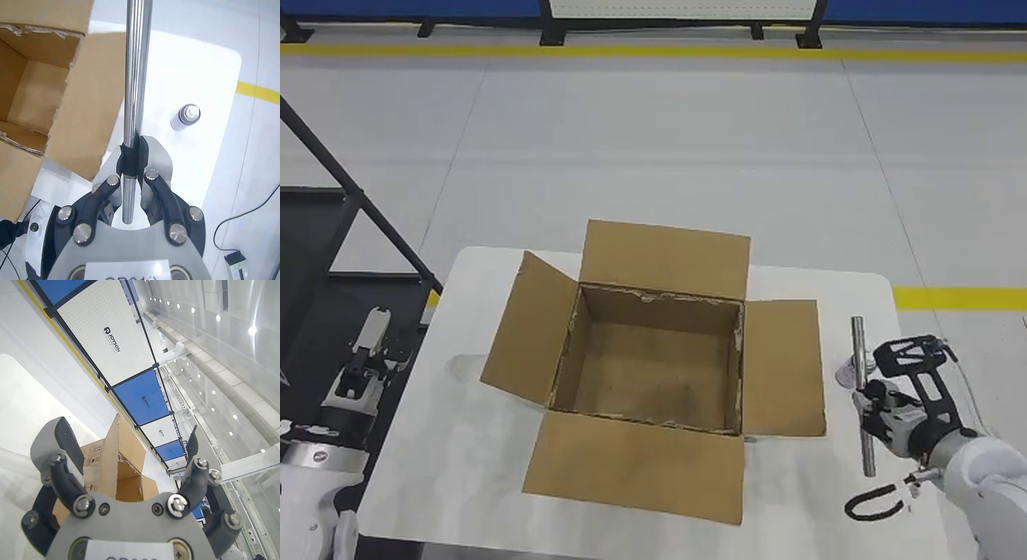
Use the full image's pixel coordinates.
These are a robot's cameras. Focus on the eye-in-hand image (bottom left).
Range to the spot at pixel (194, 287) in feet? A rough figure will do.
Around 24 feet

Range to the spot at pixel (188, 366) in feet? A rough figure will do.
Around 31 feet

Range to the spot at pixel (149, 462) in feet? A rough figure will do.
Around 12 feet

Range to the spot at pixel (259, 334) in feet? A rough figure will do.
Around 17 feet

